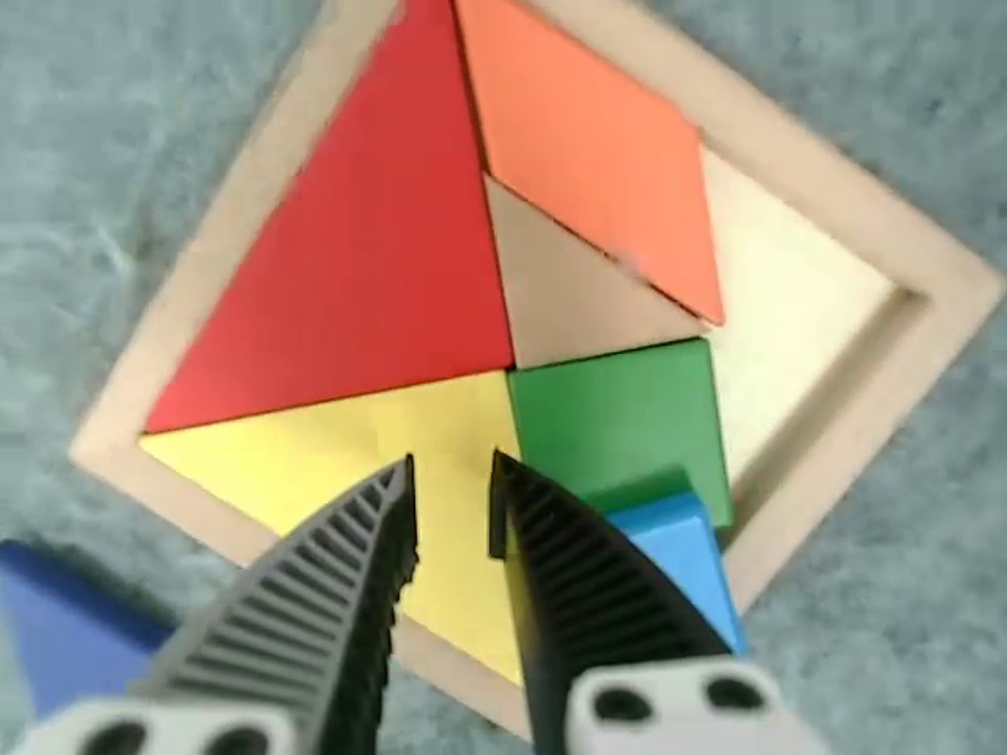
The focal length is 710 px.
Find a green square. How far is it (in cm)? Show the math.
Pixel: (622, 416)
Edge pixels: (523, 459), (721, 433)
Span in the image = √((721 − 523)² + (459 − 433)²) = 200 px
Physical span ≈ 3.5 cm
Distance from the camera = focal length × physical span ÷ span in the image = 710 × 3.5 ÷ 200 = 12.4 cm
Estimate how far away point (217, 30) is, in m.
0.123
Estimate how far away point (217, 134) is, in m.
0.126
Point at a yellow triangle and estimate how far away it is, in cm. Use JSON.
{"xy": [301, 456], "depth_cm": 12.9}
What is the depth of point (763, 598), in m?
0.139
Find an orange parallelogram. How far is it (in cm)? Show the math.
Pixel: (590, 142)
Edge pixels: (551, 217), (641, 86)
Span in the image = √((641 − 551)² + (217 − 86)²) = 159 px
Physical span ≈ 2.5 cm
Distance from the camera = focal length × physical span ÷ span in the image = 710 × 2.5 ÷ 159 = 11.2 cm
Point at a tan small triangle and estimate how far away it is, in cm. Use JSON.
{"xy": [567, 301], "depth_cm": 12.2}
